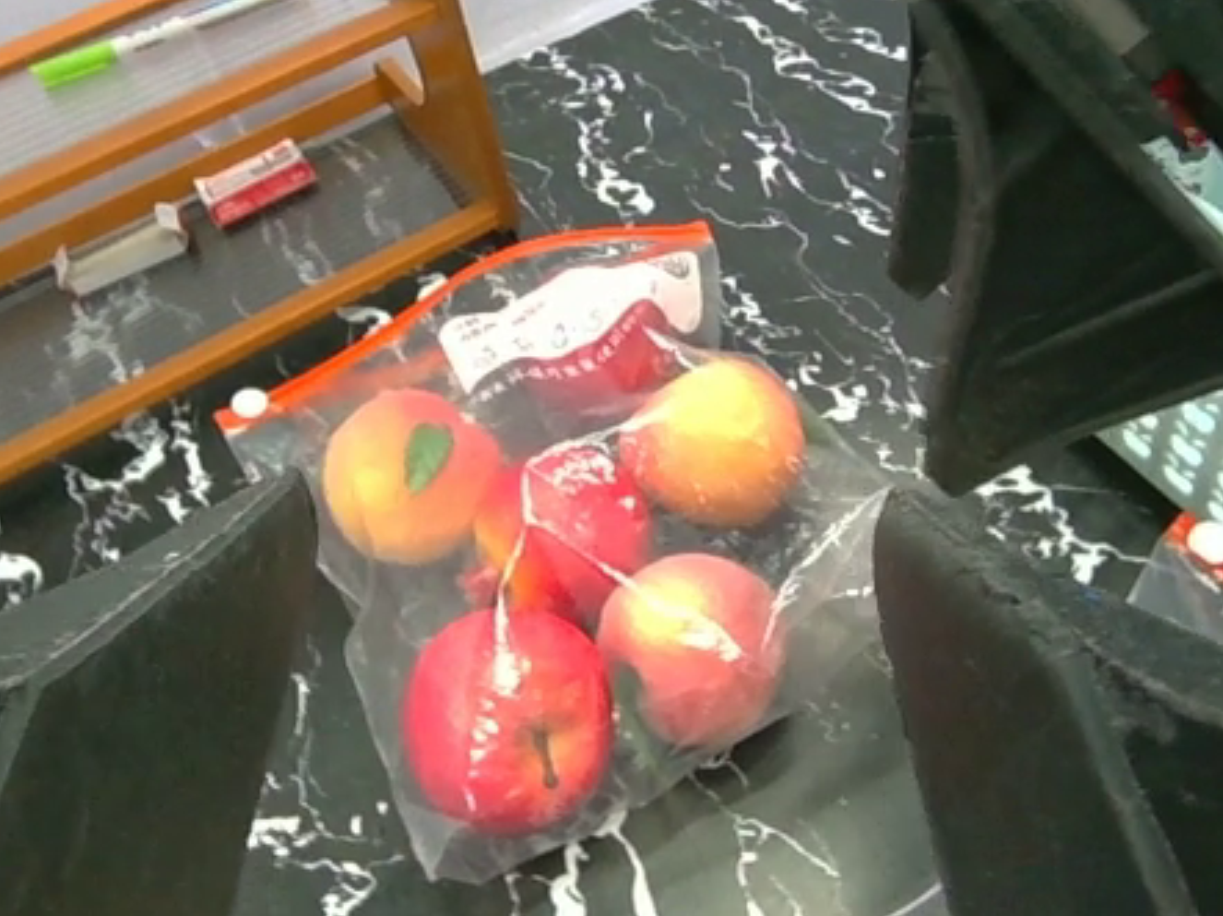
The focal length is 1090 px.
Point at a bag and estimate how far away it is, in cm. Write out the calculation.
Position in the image: (599, 535)
Endpoints: (346, 652), (797, 404)
Size in the image = sqrt((797 - 346)**2 + (652 - 404)**2) = 515 px
True size ~ 21.0 cm
Depth = focal length * true size / size in the image = 1090 * 21.0 / 515 = 44.4 cm
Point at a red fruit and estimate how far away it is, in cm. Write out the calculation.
Position in the image: (504, 695)
Endpoints: (507, 612), (507, 834)
Size in the image = 834 - 612 = 222 px
True size ~ 7.6 cm
Depth = focal length * true size / size in the image = 1090 * 7.6 / 222 = 37.3 cm
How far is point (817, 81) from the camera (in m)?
0.696
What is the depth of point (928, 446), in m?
0.233
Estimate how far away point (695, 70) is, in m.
0.724
